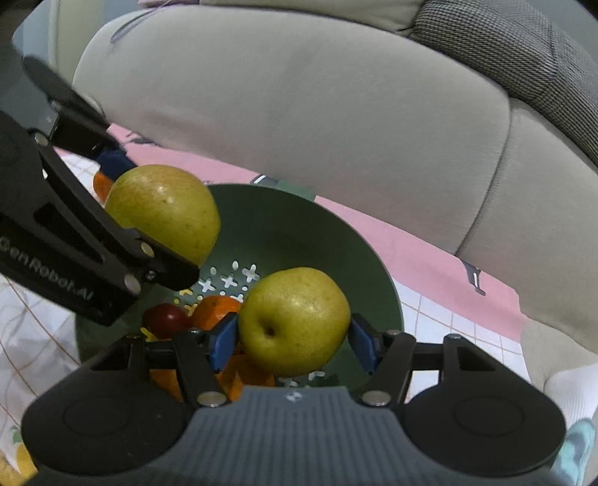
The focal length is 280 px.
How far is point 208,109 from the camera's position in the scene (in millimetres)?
389

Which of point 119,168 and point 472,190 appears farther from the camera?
point 472,190

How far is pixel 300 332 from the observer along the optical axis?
113mm

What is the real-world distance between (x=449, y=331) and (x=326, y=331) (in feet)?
0.718

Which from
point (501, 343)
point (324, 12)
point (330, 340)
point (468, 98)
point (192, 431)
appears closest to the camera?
point (192, 431)

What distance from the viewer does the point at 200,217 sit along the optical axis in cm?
13.4

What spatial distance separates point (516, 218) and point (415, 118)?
20.7cm

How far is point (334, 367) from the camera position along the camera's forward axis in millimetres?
198

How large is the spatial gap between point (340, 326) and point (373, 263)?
0.272 ft

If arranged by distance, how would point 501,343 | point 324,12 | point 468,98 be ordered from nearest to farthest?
point 501,343, point 468,98, point 324,12

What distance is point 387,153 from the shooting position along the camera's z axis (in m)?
0.344

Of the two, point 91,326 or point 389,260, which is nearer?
point 91,326

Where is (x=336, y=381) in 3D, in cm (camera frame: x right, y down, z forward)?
(3.1, 9.5, 18.6)

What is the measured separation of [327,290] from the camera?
0.407 ft

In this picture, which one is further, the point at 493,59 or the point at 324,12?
the point at 324,12

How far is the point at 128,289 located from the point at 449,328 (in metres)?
0.300

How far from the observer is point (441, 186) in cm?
33.7

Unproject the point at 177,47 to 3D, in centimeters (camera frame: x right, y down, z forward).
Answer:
(-20.9, -36.4, 36.8)

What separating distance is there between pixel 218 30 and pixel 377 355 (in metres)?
0.504

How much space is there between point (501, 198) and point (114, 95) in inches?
28.85

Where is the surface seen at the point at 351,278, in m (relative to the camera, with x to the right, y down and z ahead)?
(0.043, 0.021, 0.209)

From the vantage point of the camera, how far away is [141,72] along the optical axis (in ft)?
1.308

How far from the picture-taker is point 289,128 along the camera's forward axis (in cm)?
36.8
